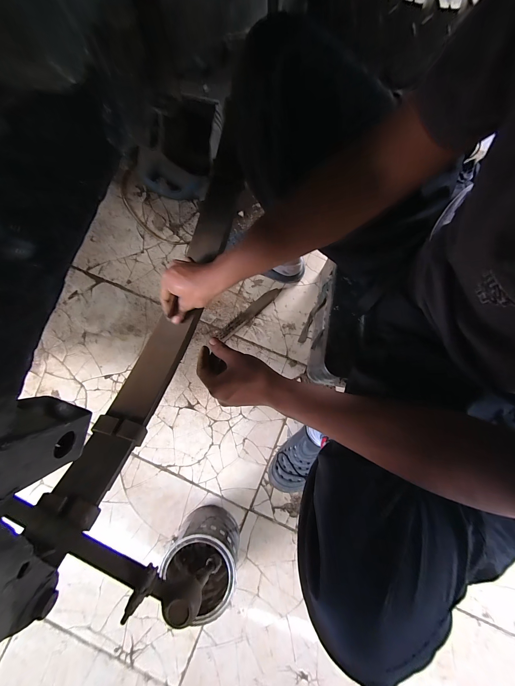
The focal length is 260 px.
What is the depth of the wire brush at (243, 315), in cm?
76.5
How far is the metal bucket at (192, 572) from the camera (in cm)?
58.3
